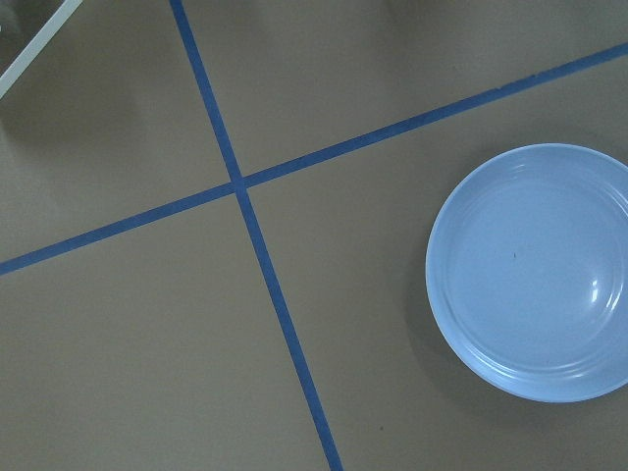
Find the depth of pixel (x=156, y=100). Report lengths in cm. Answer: ~39.0 centimetres
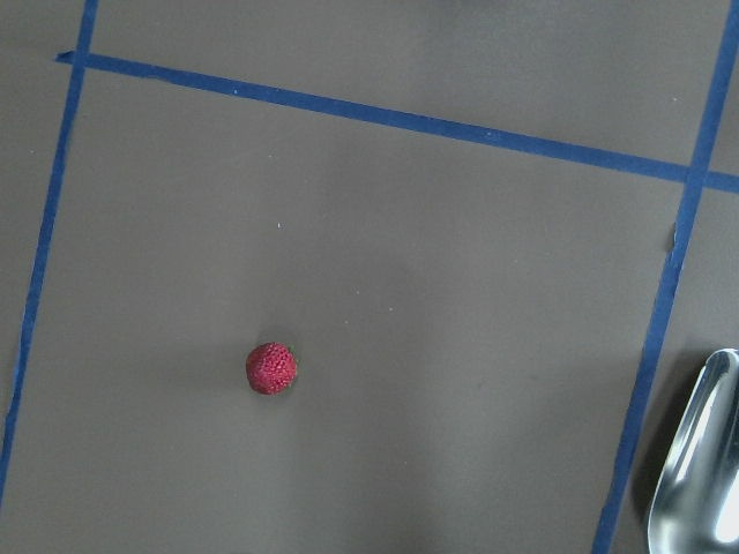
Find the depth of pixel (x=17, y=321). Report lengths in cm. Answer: ~36.6 centimetres
